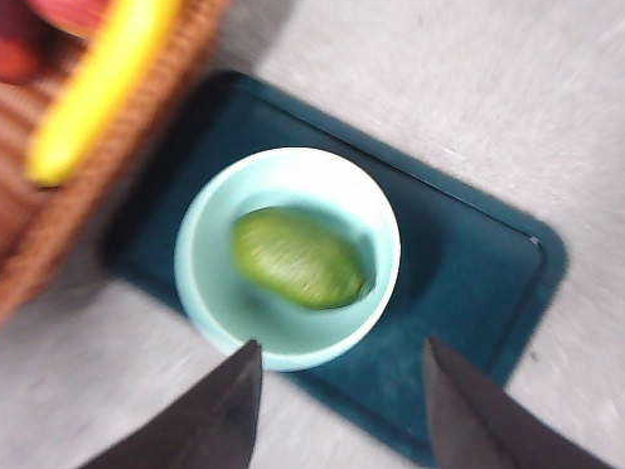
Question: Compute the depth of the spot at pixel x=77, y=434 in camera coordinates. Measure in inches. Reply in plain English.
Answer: The spot at pixel x=77, y=434 sits 14.7 inches from the camera.

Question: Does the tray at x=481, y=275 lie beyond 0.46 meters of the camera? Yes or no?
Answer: no

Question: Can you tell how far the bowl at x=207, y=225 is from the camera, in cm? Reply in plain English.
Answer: The bowl at x=207, y=225 lies at roughly 33.1 centimeters from the camera.

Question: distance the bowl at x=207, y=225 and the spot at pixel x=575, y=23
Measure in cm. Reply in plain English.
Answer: The bowl at x=207, y=225 and the spot at pixel x=575, y=23 sit about 27.6 centimeters from each other.

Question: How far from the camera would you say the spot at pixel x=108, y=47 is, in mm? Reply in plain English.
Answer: In camera coordinates, the spot at pixel x=108, y=47 has a depth of 346 millimeters.

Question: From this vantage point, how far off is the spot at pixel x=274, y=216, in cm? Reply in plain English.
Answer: The range from the camera to the spot at pixel x=274, y=216 is 32.2 centimeters.

